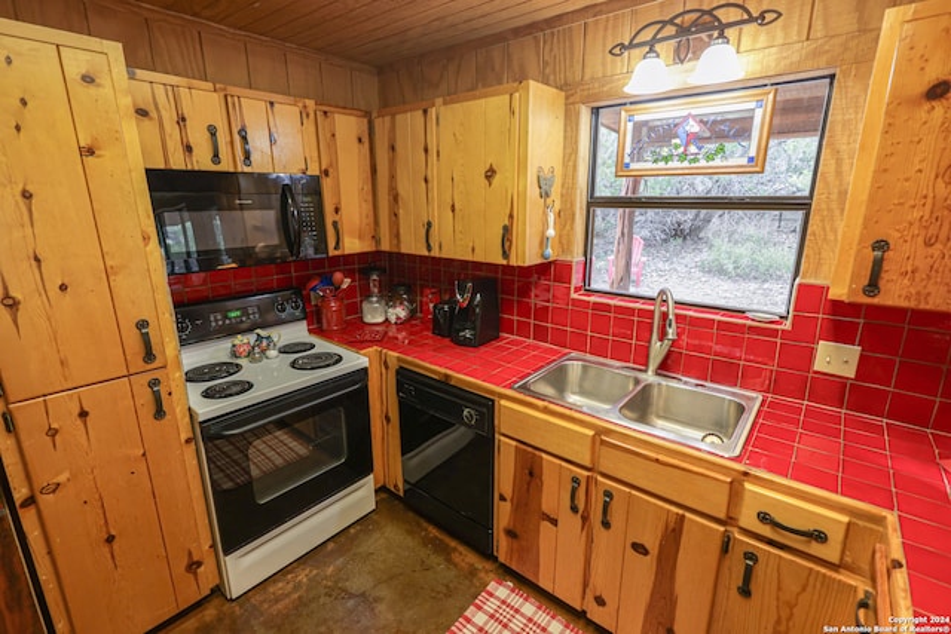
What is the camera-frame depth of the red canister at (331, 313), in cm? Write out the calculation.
Edges: (332, 296), (332, 330)
Physical span parallel to the image plane ≈ 19.1 cm
Apparent span = 330 - 296 = 34 px
Focal length ≈ 440 px
Distance = focal length · physical span / apparent span = 440 · 19.1 / 34 = 247.2 cm
